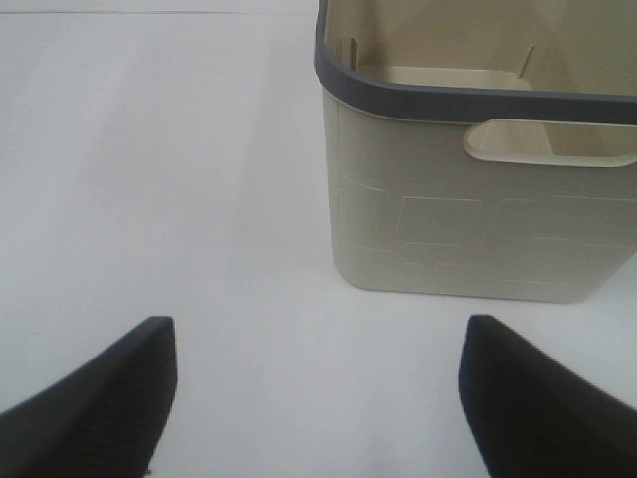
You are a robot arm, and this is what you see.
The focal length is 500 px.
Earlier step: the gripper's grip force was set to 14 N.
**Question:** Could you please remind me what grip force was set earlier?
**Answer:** 14 N

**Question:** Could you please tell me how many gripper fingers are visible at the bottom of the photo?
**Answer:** Two

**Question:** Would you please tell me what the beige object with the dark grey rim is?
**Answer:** A plastic bin or basket

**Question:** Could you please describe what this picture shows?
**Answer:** A beige plastic bin with a dark grey rim stands on a pale, smooth surface, with two dark gripper fingers at the bottom of the view.

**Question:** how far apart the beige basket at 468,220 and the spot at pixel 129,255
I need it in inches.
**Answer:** 11.0

